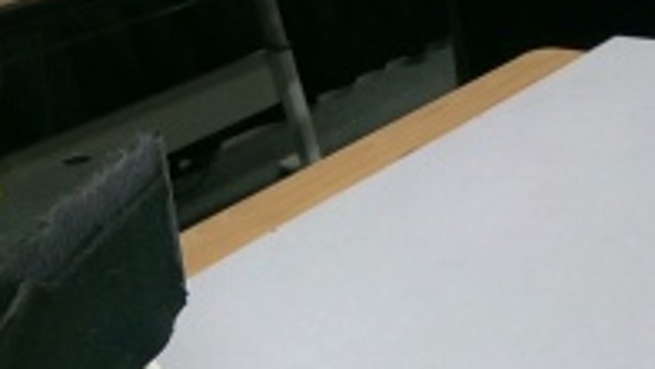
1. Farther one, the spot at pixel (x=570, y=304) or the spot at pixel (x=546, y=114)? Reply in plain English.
The spot at pixel (x=546, y=114) is the farther one.
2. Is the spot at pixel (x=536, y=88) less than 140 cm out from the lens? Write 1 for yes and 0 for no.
1
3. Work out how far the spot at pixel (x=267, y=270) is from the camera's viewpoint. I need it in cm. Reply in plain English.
It's 44.2 cm away.
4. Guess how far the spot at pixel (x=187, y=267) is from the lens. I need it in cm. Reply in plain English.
About 51.0 cm.
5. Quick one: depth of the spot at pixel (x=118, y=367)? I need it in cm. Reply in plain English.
It's 8.5 cm away.
